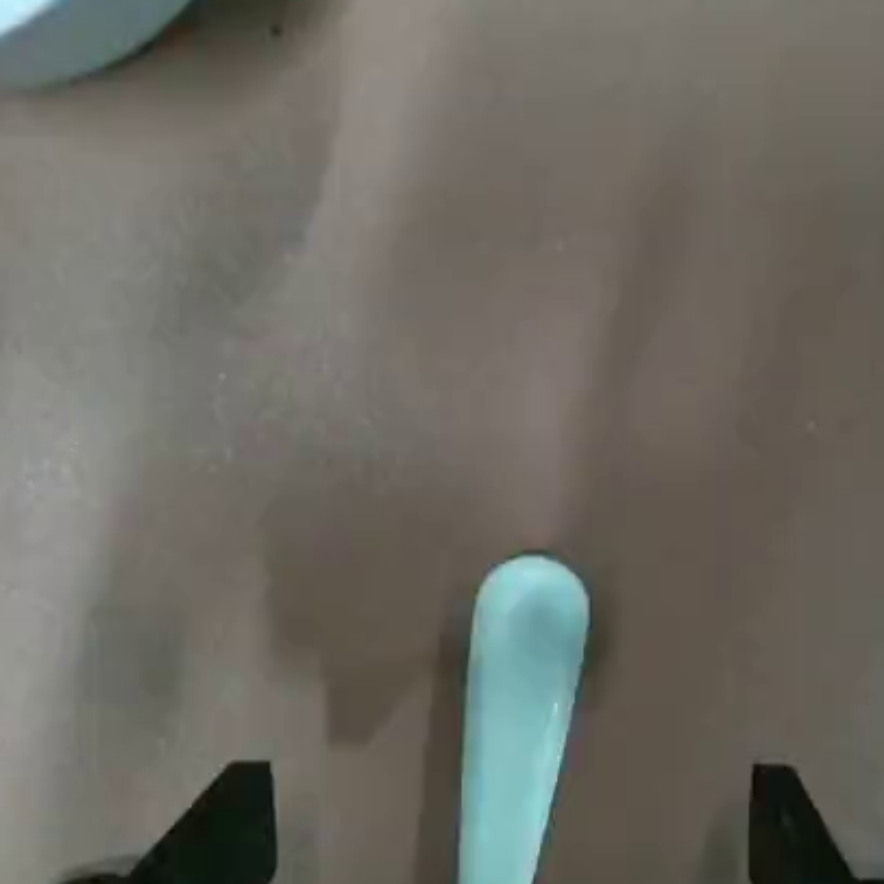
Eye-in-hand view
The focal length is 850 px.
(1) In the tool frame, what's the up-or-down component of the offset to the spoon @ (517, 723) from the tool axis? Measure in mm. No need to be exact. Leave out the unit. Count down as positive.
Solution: -7
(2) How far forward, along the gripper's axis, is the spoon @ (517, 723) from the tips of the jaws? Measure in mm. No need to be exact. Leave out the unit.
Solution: 11
